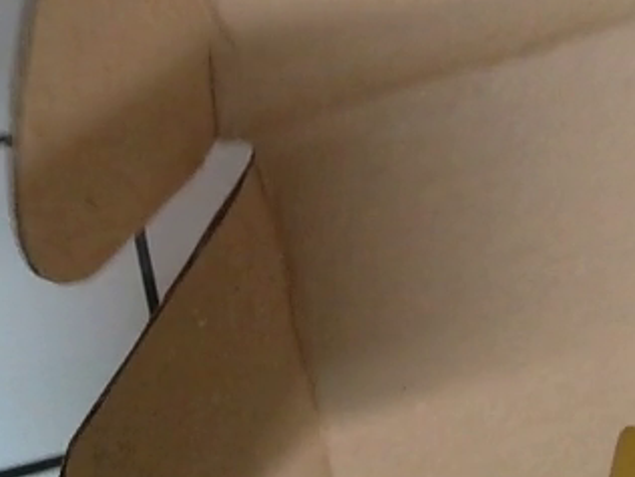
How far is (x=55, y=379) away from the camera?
236mm

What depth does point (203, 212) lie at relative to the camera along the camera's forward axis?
0.255m

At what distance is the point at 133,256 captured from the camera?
9.75 inches

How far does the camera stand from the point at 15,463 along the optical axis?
9.03 inches

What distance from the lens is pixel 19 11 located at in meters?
0.256

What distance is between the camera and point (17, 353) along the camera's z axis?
0.235 m

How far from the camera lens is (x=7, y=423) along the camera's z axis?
23.1 centimetres

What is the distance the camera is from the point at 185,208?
25.5 cm

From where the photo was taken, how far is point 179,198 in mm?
255

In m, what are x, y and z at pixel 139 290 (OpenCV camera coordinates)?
(-0.055, 0.016, 0.246)
